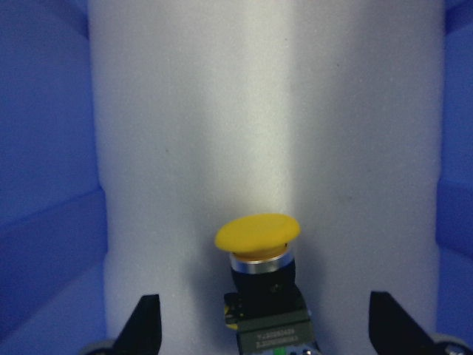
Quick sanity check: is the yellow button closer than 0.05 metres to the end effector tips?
Yes.
